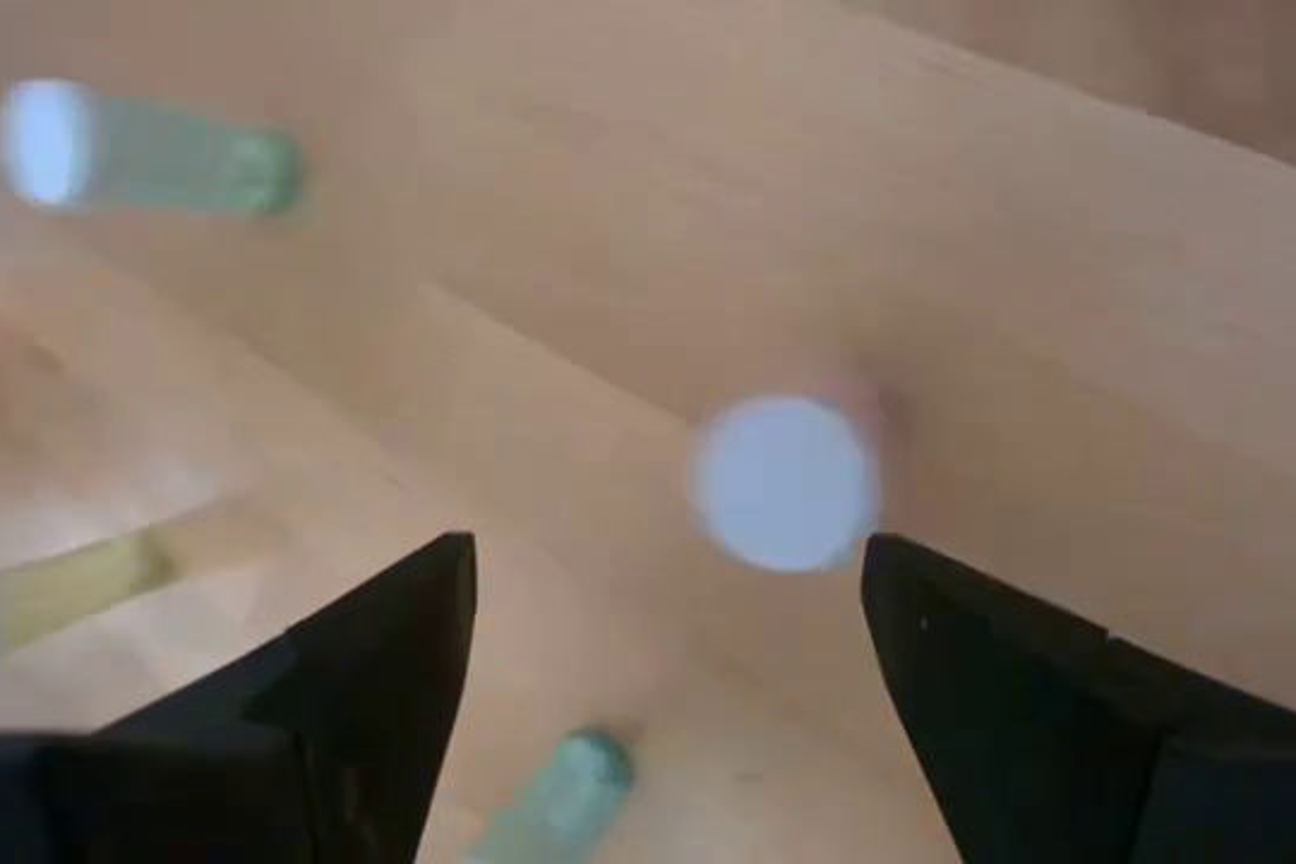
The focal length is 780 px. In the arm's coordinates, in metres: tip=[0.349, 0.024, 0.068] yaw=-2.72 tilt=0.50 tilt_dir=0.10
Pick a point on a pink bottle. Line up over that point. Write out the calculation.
Pink bottle: at (786, 481)
Where the gripper would land: (725, 536)
Error right in the image ~ 0.010 m
Error up in the image ~ 0.010 m
Image right, in the arm's axes = (cos(yaw), sin(yaw)) = (cos(-2.72), sin(-2.72)) = (-0.912, -0.409)
Image up, in the arm's axes = (-sin(yaw), cos(yaw)) = (0.409, -0.912)
Move = error right * image right + error up * image up = 0.010 * (-0.912, -0.409) + 0.010 * (0.409, -0.912) = (-0.005, -0.013) m
Goal = tip + move = (0.349, 0.024) + (-0.005, -0.013) = (0.344, 0.011) m
Distance to move = sqrt((-0.005)**2 + (-0.013)**2) = 0.014 m
Lined up before the move (within 0.02 m)? 0.014 < 0.02, so yes
